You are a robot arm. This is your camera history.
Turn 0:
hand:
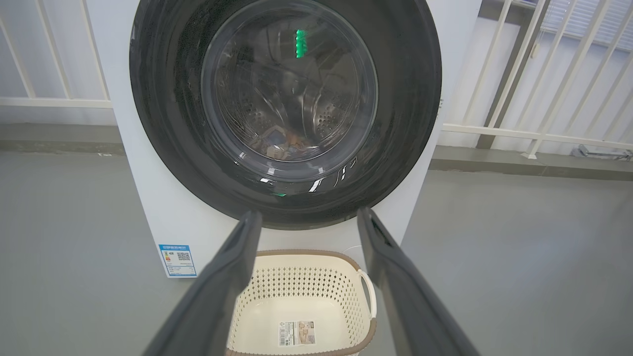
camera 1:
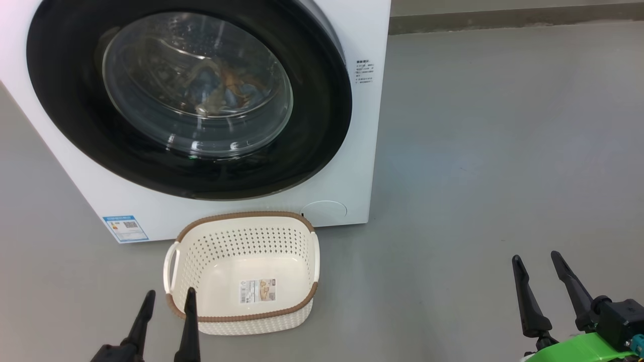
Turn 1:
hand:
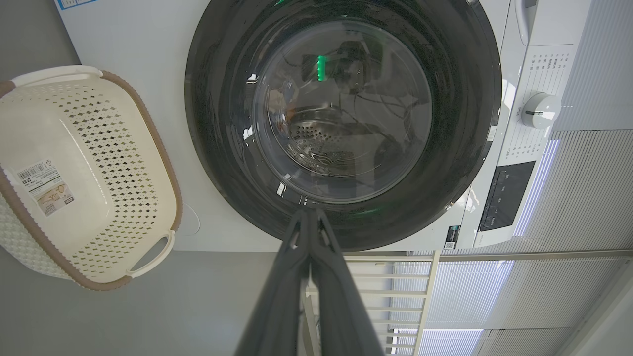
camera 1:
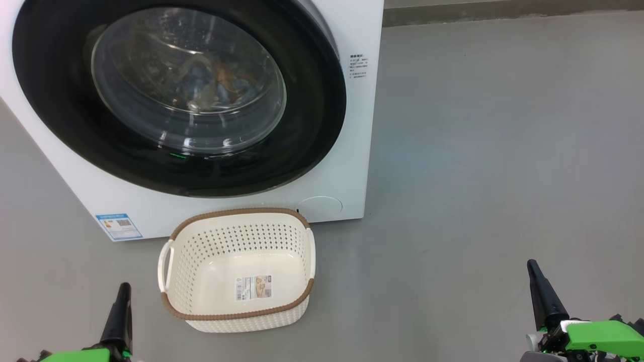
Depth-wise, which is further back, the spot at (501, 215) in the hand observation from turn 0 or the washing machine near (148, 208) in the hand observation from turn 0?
the spot at (501, 215) in the hand observation from turn 0

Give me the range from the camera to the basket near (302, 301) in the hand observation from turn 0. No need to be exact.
about 557 millimeters

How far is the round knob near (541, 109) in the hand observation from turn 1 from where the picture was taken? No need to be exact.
about 338 millimeters

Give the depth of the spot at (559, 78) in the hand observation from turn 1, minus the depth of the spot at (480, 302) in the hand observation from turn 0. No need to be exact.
-268 millimeters

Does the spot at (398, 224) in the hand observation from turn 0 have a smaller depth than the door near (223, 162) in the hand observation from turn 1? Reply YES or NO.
NO

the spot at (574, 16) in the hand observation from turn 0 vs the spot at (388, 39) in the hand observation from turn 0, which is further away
the spot at (574, 16) in the hand observation from turn 0

